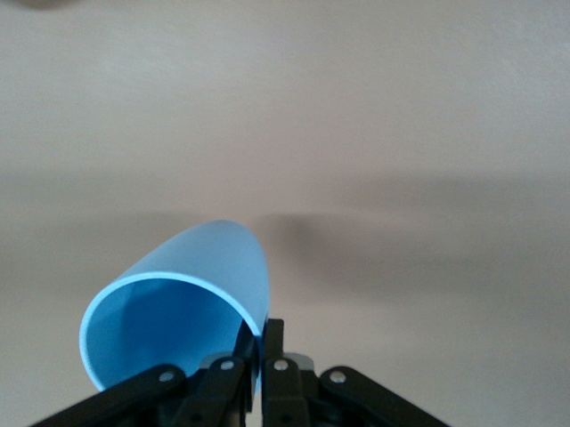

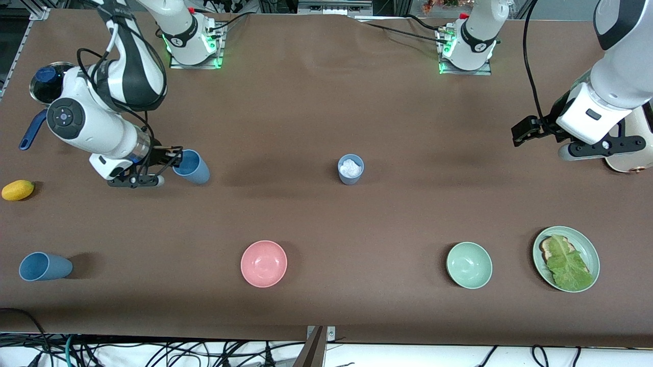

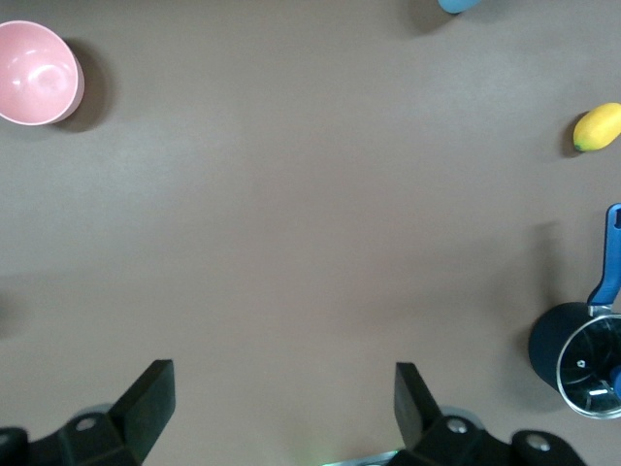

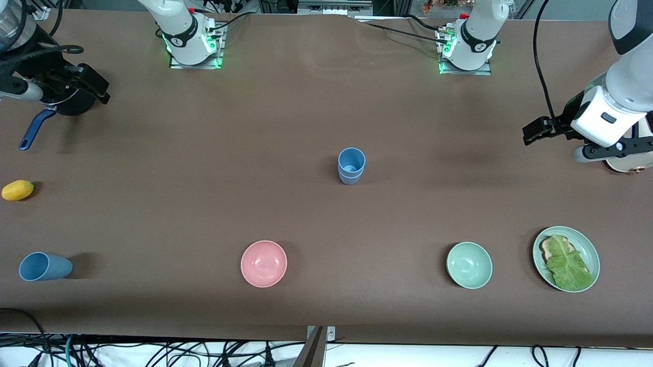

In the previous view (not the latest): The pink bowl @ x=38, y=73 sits 0.557 m from the camera.
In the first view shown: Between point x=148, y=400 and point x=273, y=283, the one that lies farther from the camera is point x=273, y=283.
